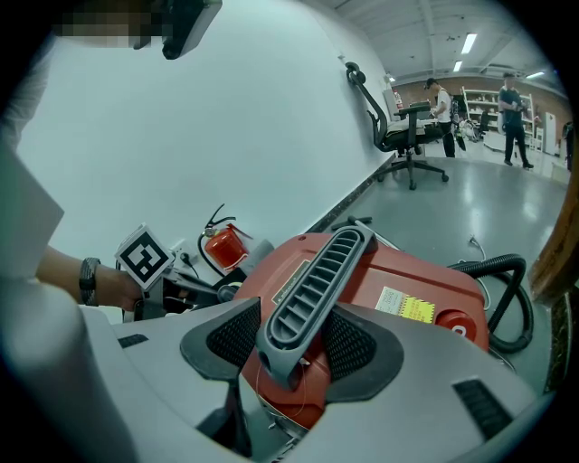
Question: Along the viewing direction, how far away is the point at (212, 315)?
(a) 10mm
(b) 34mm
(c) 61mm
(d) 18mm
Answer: c

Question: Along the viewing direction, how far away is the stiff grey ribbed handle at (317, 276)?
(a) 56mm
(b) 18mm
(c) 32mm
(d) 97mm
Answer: d

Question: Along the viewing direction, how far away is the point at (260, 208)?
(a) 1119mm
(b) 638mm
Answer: b

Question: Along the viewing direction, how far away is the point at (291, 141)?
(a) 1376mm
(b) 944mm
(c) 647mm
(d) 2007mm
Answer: c

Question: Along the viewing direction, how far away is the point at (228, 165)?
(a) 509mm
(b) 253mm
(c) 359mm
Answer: a

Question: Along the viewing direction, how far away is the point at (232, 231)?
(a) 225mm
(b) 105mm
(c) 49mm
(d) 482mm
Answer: d

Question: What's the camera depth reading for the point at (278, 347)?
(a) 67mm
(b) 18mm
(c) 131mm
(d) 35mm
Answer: a

